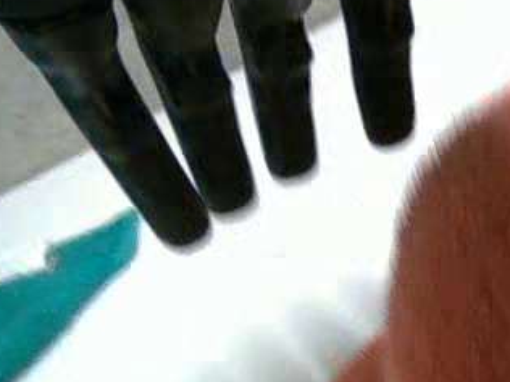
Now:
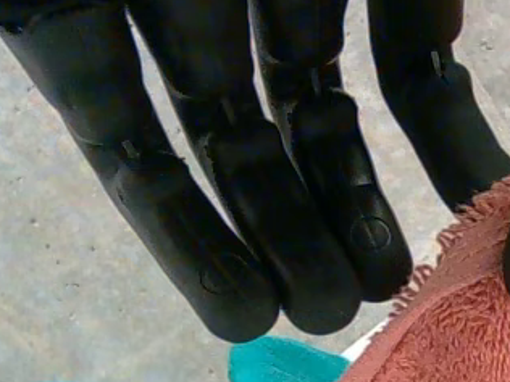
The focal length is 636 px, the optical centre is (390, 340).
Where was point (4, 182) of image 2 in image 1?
out of view
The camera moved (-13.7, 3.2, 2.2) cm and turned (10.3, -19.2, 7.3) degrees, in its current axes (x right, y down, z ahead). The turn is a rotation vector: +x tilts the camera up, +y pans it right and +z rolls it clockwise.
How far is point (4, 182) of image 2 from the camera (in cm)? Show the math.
In image 1: out of view, so can't triangulate
Estimated depth ~ 51.3 cm
